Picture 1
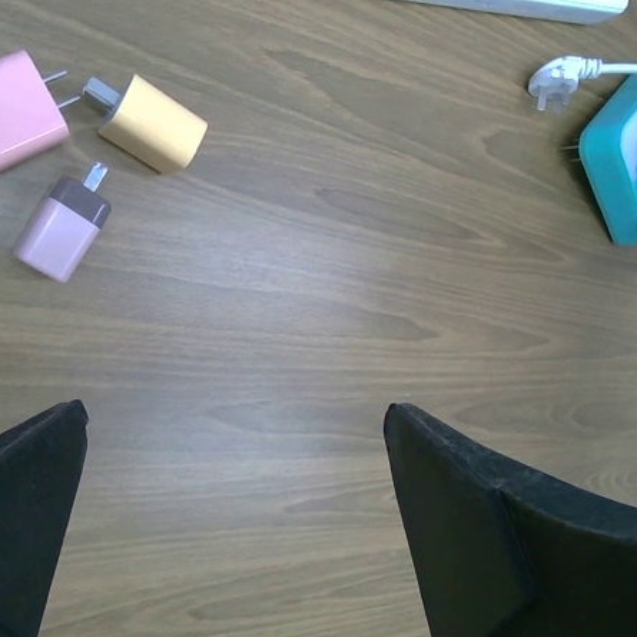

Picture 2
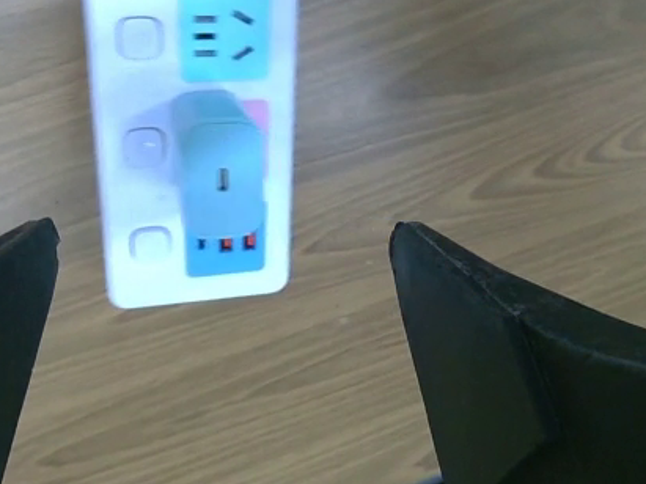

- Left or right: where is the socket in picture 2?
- left
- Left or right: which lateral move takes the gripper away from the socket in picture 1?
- left
